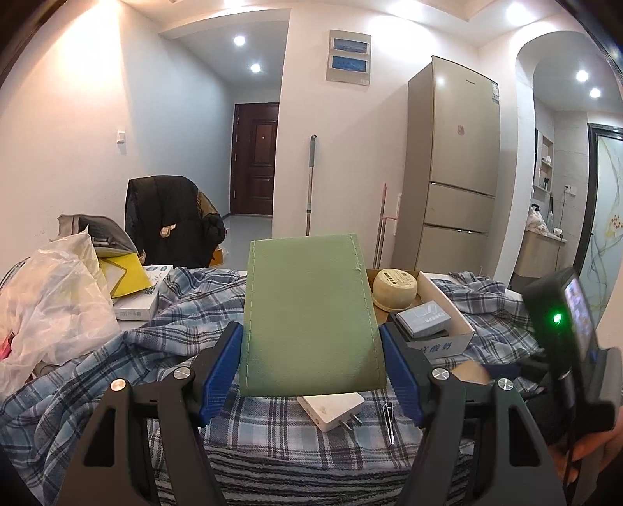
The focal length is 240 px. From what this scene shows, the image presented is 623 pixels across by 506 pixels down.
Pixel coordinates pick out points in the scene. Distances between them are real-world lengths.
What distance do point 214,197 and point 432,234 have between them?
3315 mm

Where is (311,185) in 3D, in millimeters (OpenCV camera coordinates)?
(2, -550, 1648)

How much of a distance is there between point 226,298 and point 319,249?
0.239 m

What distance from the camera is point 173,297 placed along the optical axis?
0.322 meters

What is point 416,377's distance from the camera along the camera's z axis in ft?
0.232

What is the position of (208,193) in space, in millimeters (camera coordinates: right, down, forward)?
(-1559, -1046, 3273)

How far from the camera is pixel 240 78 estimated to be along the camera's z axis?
289.0cm

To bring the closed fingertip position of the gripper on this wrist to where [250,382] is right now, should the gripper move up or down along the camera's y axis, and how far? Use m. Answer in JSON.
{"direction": "down", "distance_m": 0.020}

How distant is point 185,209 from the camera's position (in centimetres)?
124.7

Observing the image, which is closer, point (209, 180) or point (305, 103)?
point (305, 103)

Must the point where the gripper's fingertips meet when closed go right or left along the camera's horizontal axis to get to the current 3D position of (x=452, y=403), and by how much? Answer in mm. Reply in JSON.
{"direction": "right", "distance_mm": 44}

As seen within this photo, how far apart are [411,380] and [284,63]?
197.1cm

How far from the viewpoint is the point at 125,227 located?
116.4 cm

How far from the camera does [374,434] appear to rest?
0.557 feet

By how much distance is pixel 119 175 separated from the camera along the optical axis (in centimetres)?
134.8

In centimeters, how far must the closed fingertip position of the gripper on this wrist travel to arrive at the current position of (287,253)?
4.3

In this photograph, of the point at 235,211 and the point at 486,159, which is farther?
the point at 235,211

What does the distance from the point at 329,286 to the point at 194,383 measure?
0.082m

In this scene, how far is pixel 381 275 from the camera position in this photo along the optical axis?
36.9 cm

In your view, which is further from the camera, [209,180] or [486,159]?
[209,180]

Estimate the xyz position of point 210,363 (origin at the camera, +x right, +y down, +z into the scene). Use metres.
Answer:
(-0.038, 0.038, 0.078)

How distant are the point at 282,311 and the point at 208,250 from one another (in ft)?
4.754

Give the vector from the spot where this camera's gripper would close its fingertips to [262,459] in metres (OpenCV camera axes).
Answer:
(-0.036, 0.113, 0.002)

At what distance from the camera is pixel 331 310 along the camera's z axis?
0.118 metres

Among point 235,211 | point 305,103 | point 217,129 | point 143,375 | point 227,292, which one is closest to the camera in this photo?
point 143,375

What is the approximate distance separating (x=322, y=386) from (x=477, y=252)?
5.405ft

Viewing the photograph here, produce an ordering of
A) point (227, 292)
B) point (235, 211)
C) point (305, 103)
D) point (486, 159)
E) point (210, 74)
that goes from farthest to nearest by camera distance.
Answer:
point (235, 211) > point (210, 74) > point (305, 103) > point (486, 159) > point (227, 292)
